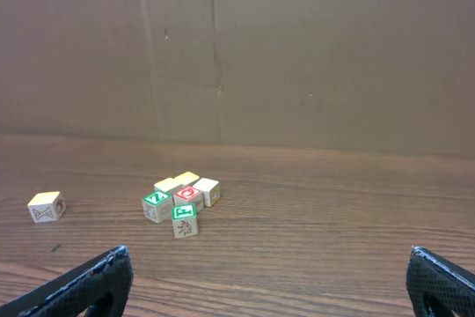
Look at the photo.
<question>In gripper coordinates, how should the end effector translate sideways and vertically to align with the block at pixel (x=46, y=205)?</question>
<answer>Left: 30.7 cm, down: 15.1 cm.</answer>
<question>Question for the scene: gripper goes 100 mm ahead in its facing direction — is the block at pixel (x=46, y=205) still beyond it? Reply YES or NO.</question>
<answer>YES.</answer>
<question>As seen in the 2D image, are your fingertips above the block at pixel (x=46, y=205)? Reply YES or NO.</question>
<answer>NO.</answer>
